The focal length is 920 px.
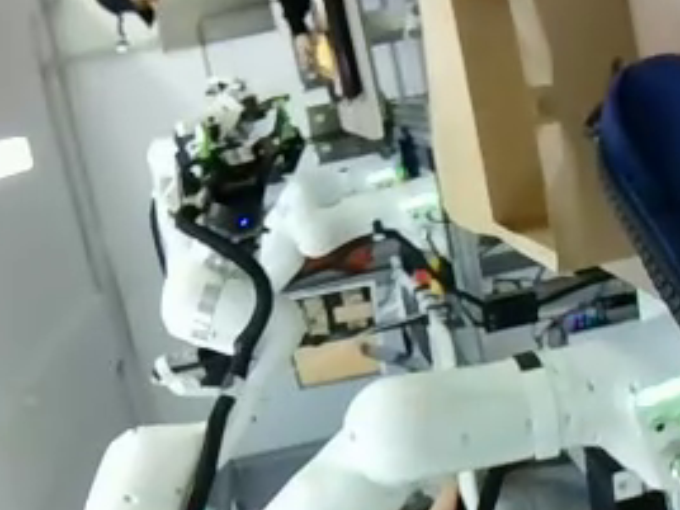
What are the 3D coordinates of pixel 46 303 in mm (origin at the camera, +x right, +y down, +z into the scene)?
(-1513, 228, 4614)

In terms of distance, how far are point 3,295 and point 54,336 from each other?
2.063ft

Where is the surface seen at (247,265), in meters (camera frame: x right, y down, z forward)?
(-0.108, 0.011, 1.079)

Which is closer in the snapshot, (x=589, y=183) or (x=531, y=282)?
(x=589, y=183)

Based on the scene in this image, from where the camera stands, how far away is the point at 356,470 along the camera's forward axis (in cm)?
90.6

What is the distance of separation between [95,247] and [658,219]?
5.54m

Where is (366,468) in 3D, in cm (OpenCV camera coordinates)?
(2.6, 21.1, 90.2)

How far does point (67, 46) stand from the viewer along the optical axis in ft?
18.73

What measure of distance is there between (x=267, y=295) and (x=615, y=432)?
42.8 centimetres

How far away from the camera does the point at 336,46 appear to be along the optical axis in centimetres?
263.2

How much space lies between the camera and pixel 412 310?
10.320ft

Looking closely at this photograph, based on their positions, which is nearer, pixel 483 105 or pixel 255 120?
pixel 483 105

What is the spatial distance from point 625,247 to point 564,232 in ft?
0.16

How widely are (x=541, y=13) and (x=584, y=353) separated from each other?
1.457ft

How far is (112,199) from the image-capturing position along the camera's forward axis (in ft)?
19.41

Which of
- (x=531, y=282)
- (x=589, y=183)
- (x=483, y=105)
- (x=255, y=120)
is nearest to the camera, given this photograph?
(x=589, y=183)

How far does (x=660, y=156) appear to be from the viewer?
0.46 metres

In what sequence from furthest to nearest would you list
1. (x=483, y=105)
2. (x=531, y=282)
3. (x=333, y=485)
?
(x=531, y=282), (x=333, y=485), (x=483, y=105)

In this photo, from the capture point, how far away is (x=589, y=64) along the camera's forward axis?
611 millimetres

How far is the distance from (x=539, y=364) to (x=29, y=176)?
435.3 centimetres

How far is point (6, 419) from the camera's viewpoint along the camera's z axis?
3.74 meters

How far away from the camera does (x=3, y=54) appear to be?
4.82m
